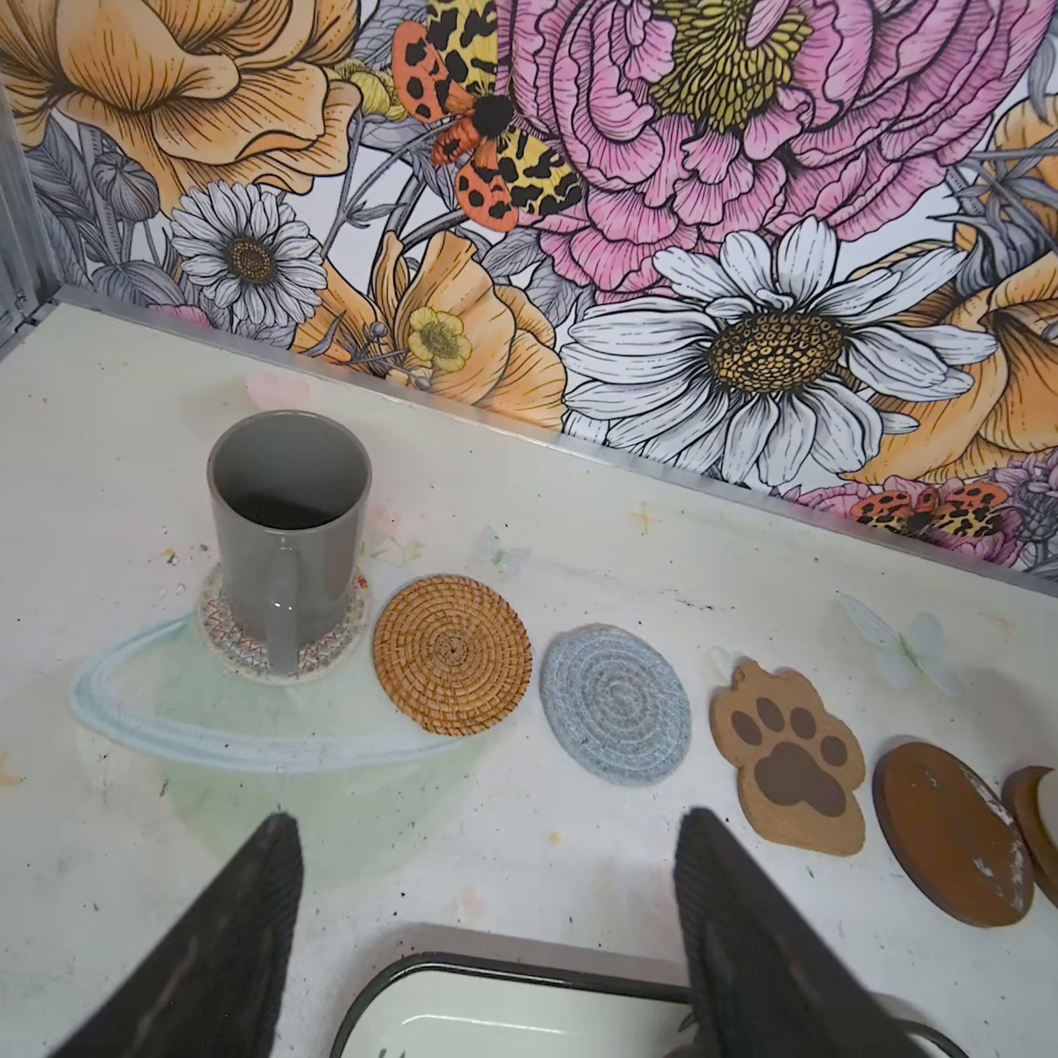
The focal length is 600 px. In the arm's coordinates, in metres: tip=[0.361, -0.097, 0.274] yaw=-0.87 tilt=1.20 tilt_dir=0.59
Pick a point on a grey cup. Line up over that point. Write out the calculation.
Grey cup: at (282, 540)
Where the gripper would land: (340, 1002)
Offset right in the image ≈ -0.062 m
Offset up in the image ≈ 0.156 m
Image right, in the arm's axes = (cos(yaw), sin(yaw)) = (cos(-0.87), sin(-0.87)) = (0.645, -0.764)
Image up, in the arm's axes = (-sin(yaw), cos(yaw)) = (0.764, 0.645)
Move = offset right × image right + offset up × image up = -0.062 × (0.645, -0.764) + 0.156 × (0.764, 0.645) = (0.079, 0.148) m
Target = tip + move = (0.361, -0.097) + (0.079, 0.148) = (0.440, 0.051) m
Distance to move = √(0.079² + 0.148²) = 0.168 m
Lined up before moving (within 0.02 m)? 0.168 ≥ 0.02, so no
